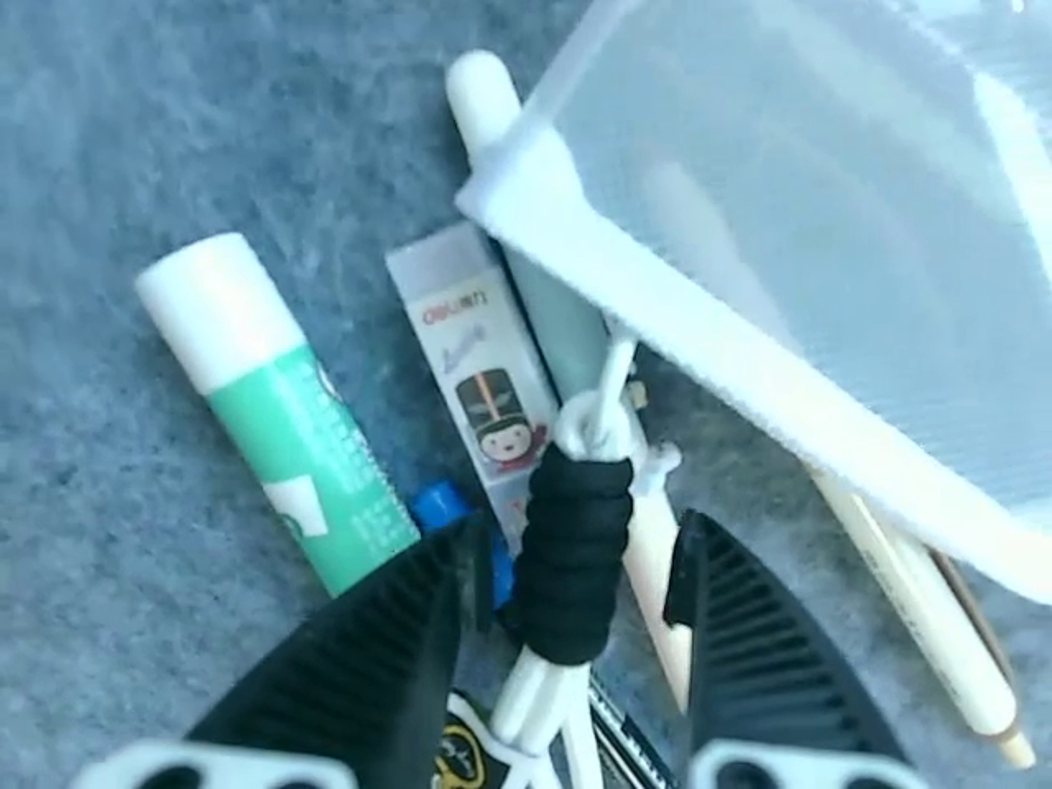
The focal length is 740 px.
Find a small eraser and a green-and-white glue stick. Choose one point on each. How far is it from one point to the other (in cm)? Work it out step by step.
Small eraser: at (477, 387), depth ≈ 12.2 cm
Green-and-white glue stick: at (281, 411), depth ≈ 12.1 cm
Gap in the image plane ≈ 3.2 cm
Depth gap = 12.2 - 12.1 = 0.1 cm
Total distance = √(gap in the image plane² + depth gap²) = √(3.2² + 0.1²) = 3.2 cm
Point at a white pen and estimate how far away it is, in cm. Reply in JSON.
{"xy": [921, 607], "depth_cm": 13.7}
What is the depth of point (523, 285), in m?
0.123
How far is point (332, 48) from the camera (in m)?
0.125
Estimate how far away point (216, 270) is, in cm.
11.7
